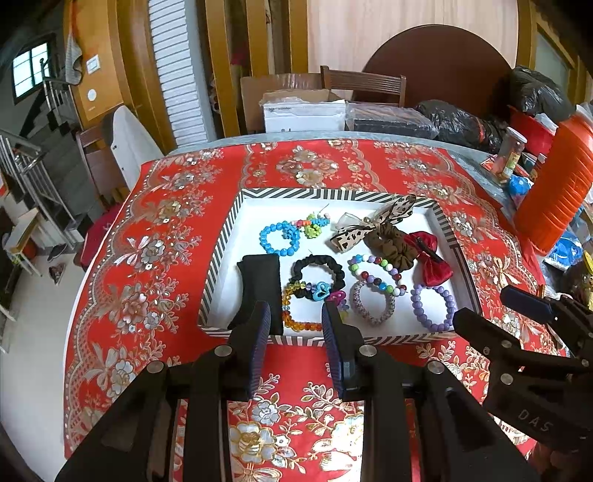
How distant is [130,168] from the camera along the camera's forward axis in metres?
0.817

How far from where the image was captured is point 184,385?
62 mm

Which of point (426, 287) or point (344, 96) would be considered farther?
point (344, 96)

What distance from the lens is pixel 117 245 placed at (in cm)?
33.4

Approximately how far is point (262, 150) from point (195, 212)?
0.238m

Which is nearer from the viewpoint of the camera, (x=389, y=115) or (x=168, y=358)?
(x=168, y=358)

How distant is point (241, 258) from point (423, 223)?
0.980ft

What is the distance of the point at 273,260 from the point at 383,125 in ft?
1.995

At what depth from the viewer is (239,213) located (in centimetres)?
34.2

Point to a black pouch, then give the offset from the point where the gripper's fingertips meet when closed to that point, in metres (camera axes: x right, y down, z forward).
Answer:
(259,289), offset (-0.039, 0.009, 0.111)

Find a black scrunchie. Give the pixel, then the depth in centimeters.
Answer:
[318, 273], 28.9 centimeters

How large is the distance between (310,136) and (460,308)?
533mm

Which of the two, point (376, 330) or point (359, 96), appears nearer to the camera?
point (376, 330)

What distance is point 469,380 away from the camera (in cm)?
18.2

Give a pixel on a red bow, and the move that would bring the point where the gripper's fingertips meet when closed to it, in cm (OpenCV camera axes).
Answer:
[428,258], offset (18.1, -2.3, 14.6)

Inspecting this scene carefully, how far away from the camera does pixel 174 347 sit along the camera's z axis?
0.226m

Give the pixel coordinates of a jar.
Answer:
(512, 156)

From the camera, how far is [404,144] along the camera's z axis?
529 mm

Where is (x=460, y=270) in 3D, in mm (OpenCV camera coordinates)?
(228, 29, 258)

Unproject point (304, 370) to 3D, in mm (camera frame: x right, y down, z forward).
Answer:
(8, 126, 214)

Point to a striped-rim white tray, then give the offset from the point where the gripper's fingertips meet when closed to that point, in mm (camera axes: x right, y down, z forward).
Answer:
[237, 223], offset (-89, -74, 204)

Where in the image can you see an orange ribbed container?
(556, 193)

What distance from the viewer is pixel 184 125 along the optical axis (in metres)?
0.928
